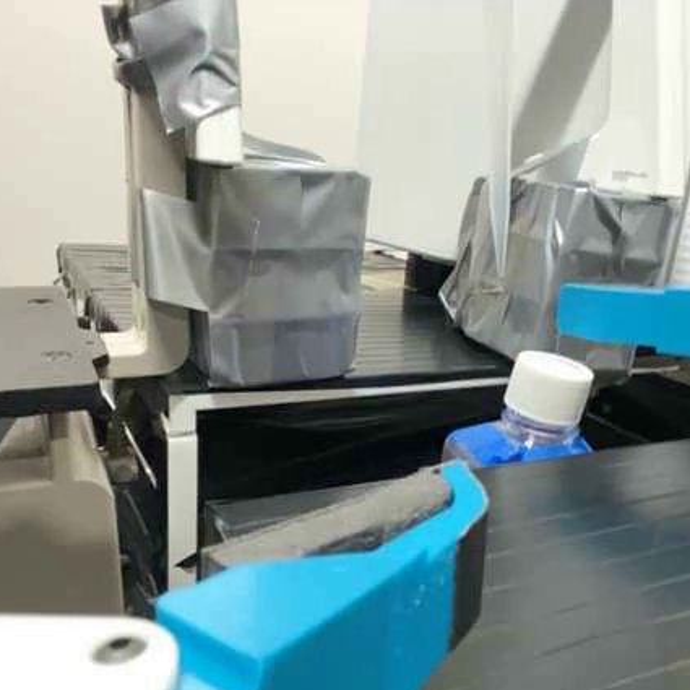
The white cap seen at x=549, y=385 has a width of 4 centimeters.
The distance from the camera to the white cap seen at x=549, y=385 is 34 centimeters.
